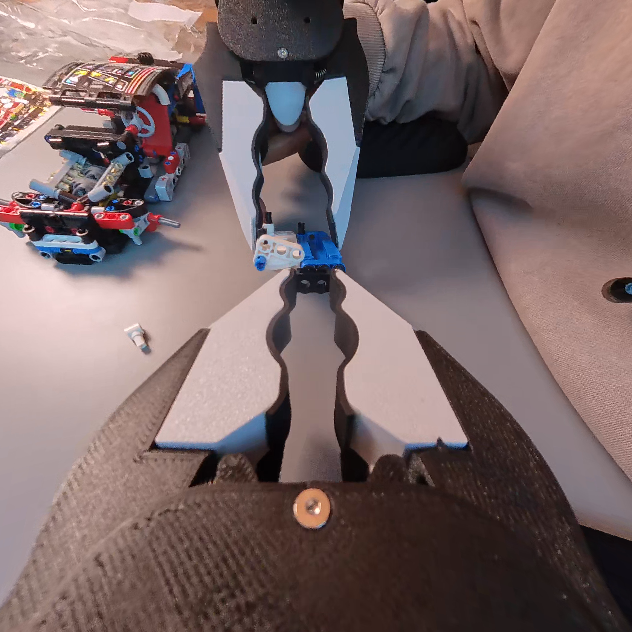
Of the spot at (532,28) and the small white connector at pixel (137,334), which one is farther from the camera?
Answer: the spot at (532,28)
Depth of the table at pixel (51,389) from the viewer? A rough figure will do.
Answer: 16 centimetres from the camera.
What's farther from the viewpoint: the spot at (18,146) or the spot at (58,327)?
Answer: the spot at (18,146)
In this picture, how far from the camera is the spot at (55,320)? A rough figure will do.
Answer: Maybe 19 centimetres.
